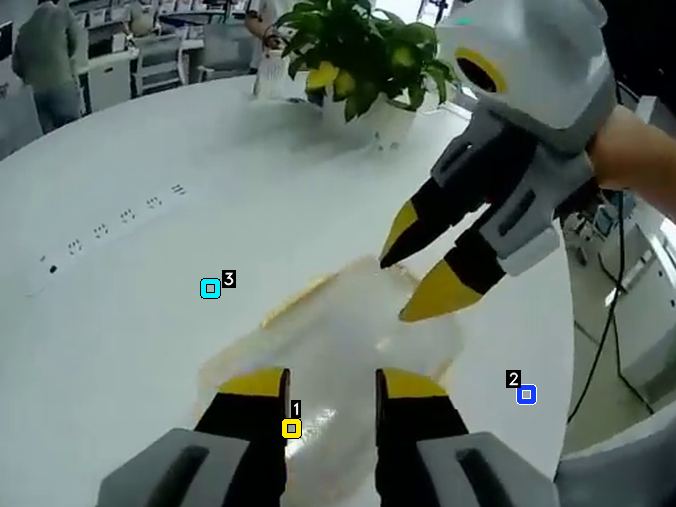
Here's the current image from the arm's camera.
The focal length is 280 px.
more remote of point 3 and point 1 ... point 3
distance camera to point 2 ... 23 cm
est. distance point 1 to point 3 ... 15 cm
